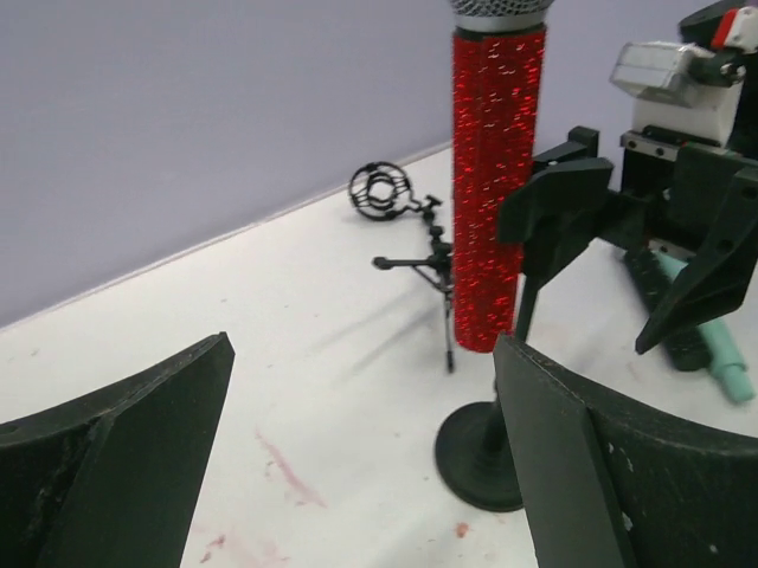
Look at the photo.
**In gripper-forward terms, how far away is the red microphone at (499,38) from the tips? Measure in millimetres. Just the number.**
112

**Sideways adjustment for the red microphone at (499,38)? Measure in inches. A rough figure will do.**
right 2

